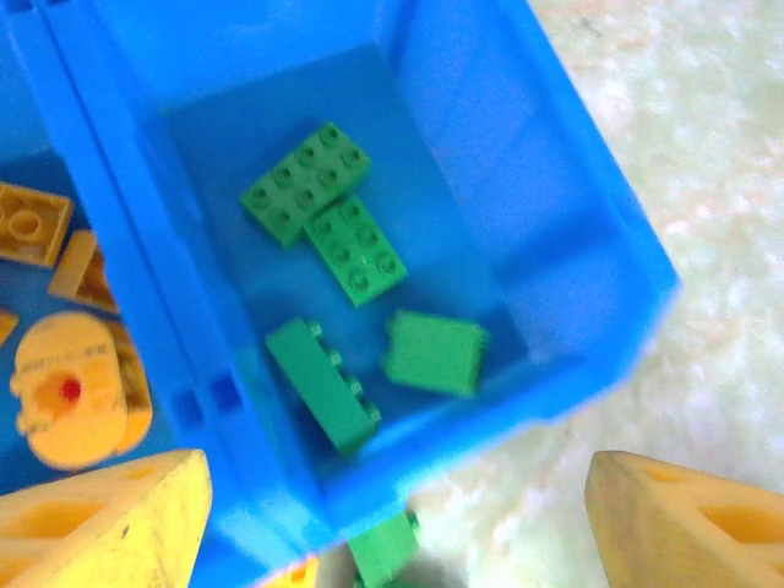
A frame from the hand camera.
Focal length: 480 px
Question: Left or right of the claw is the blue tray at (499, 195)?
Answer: Looks like right.

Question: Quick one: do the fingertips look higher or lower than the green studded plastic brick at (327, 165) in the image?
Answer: The fingertips are lower in the image.

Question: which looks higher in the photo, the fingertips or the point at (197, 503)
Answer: In the photo, the fingertips appear higher than the point at (197, 503).

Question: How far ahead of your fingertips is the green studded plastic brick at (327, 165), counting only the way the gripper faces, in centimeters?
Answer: Approximately 17.7 cm.

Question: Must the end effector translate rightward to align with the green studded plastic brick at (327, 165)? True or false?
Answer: false

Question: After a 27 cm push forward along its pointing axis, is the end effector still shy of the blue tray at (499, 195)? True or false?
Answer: false

